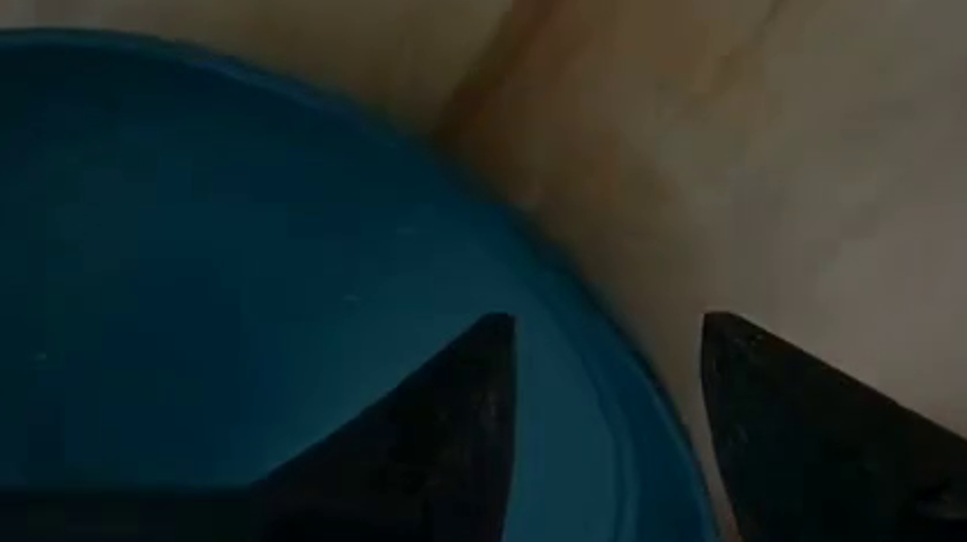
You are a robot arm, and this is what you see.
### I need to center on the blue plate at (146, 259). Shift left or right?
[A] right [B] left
B

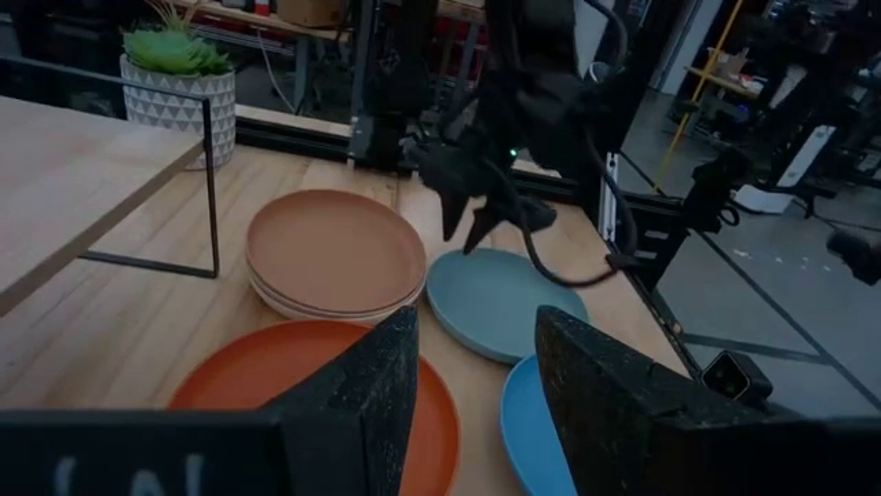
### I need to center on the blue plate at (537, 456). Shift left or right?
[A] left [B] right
B

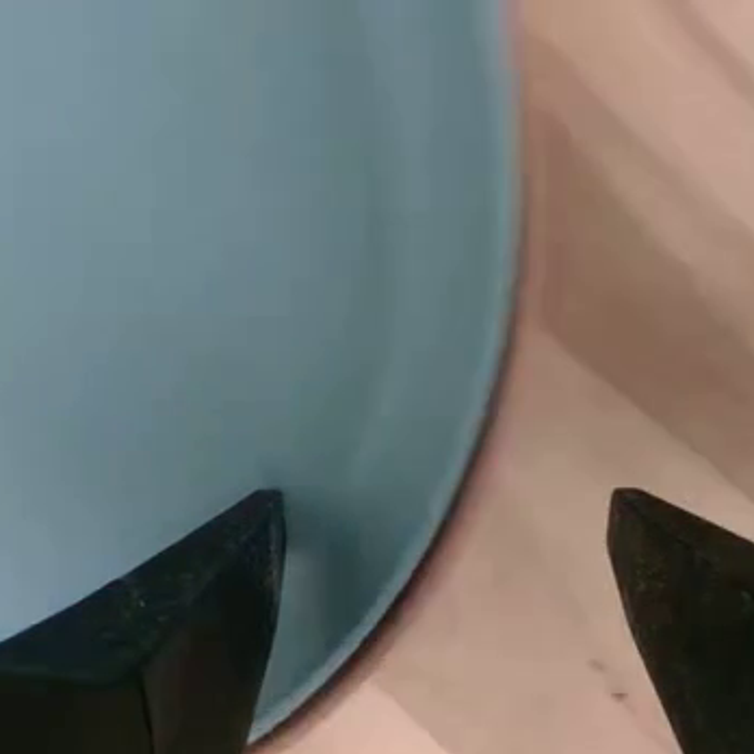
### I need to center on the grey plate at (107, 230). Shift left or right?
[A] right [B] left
B

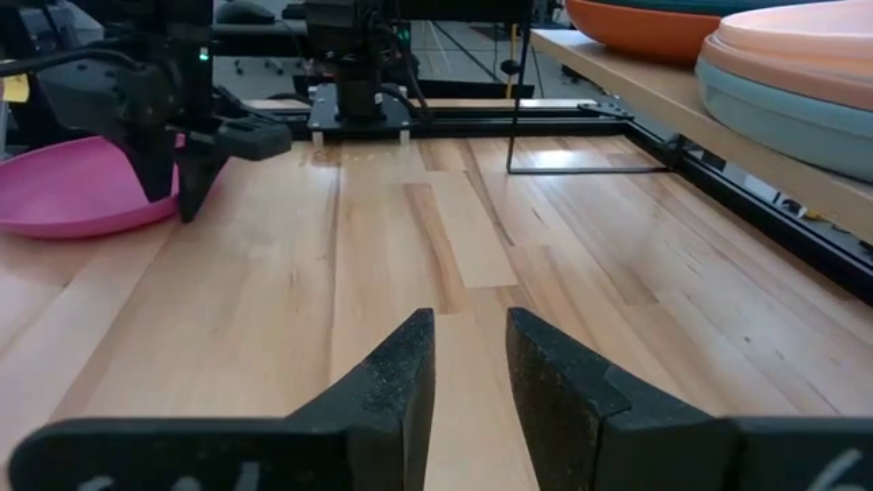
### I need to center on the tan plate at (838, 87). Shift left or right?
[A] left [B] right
B

